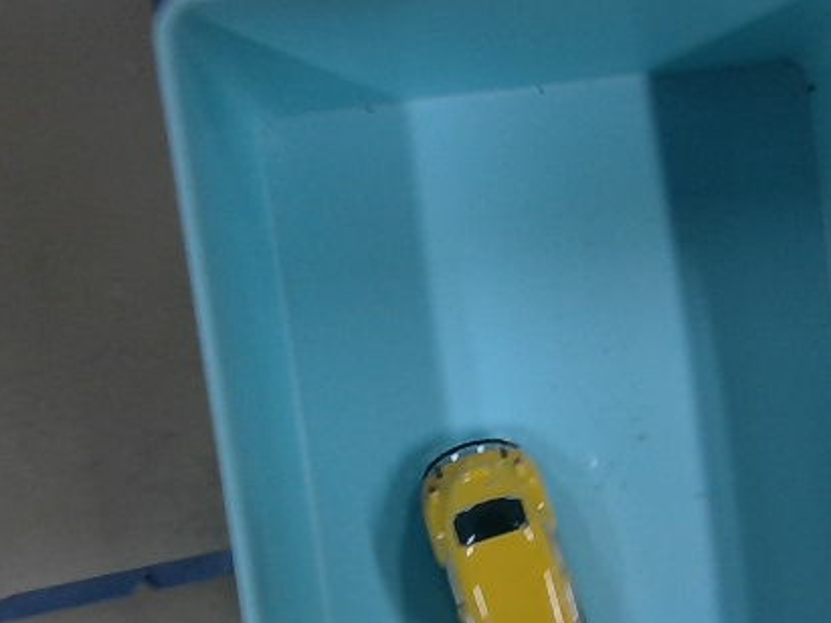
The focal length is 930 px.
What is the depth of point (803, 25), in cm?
34.3
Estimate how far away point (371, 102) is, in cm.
36.3
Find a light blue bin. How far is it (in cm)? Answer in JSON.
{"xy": [209, 308], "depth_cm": 26.9}
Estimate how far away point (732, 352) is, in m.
0.38
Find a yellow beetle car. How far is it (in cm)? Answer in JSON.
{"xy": [516, 591], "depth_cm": 33.5}
